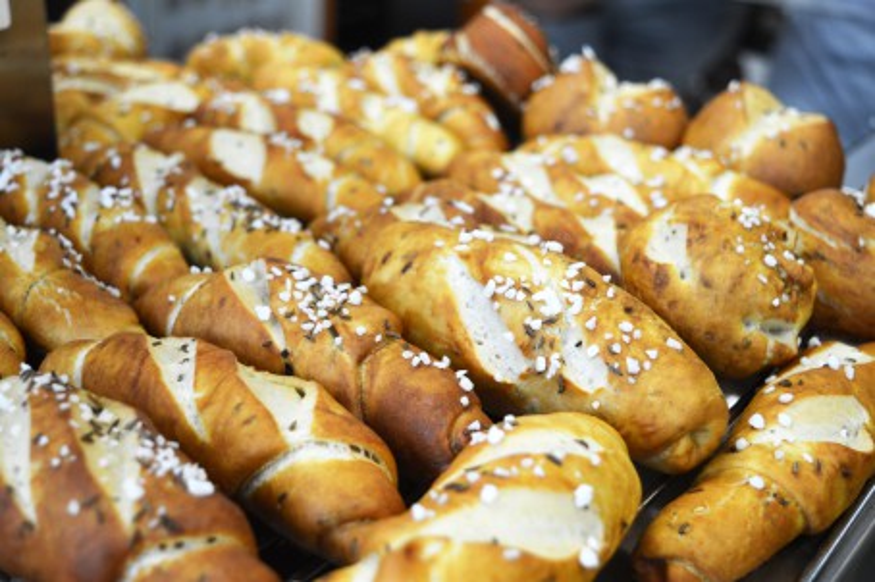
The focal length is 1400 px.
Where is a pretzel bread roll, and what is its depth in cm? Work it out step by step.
Location: (546, 334)
Edges: (334, 226), (723, 426)
Size in the image = √((723 - 334)² + (426 - 226)²) = 437 px
Actual size ≈ 15.0 cm
Distance = focal length × actual size / size in the image = 1400 × 15.0 / 437 = 48.1 cm
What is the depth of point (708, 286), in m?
0.50
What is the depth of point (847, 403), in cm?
48.6
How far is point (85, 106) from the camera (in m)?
0.66
